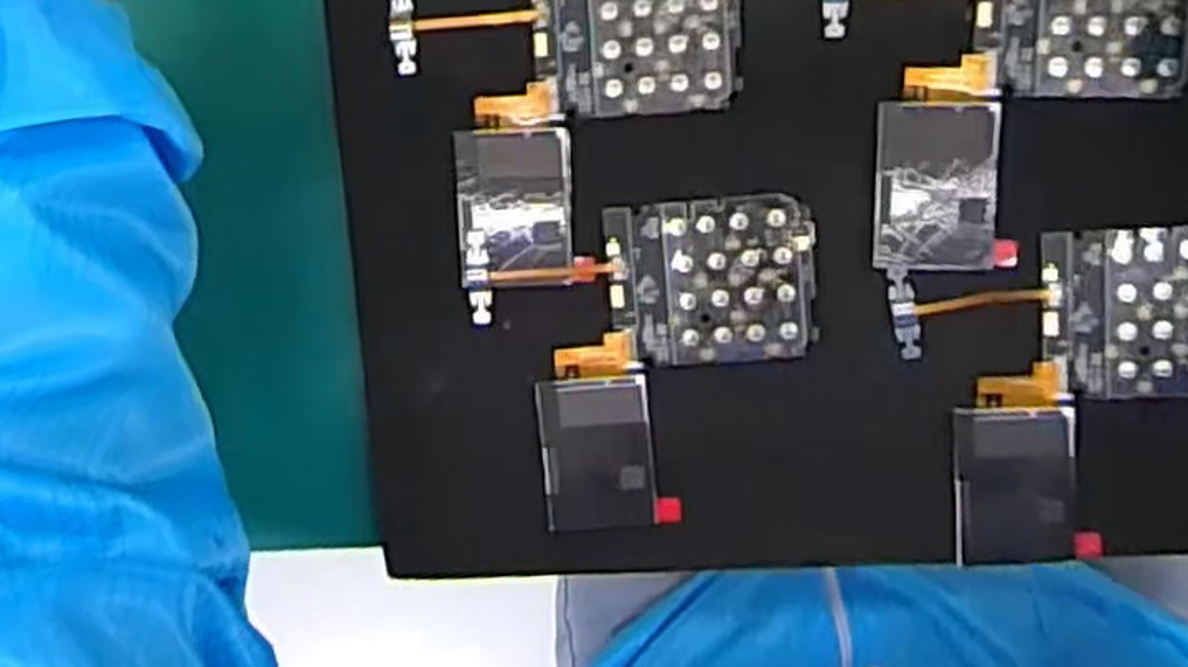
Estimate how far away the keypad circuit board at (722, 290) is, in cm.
42.8
